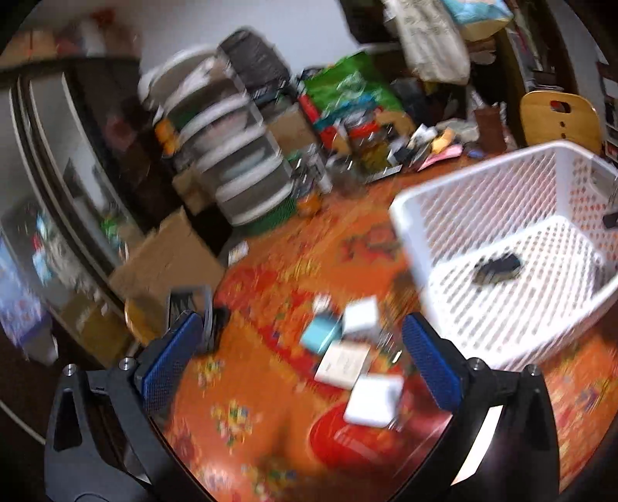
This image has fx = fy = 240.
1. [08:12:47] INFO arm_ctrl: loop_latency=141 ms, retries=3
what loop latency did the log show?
the log shows a loop latency of 141 ms.
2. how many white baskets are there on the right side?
there's one white basket.
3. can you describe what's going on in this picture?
a gripper with blue pads is reaching over a cluttered table with a few small white and teal boxes in the middle. a white plastic basket with a dark object in it sits on the right, and there's a stack of plastic drawers or bins on the left. the back of the table is piled with jars, bags and other odds and ends.
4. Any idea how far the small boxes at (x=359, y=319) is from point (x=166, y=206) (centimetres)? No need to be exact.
115 cm
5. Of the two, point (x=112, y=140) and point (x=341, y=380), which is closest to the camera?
point (x=341, y=380)
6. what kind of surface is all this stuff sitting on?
it's on a table covered with an orange-red, floral patterned cloth.
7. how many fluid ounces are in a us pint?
16 fluid ounces
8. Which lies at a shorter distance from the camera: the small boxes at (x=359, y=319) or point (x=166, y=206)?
the small boxes at (x=359, y=319)
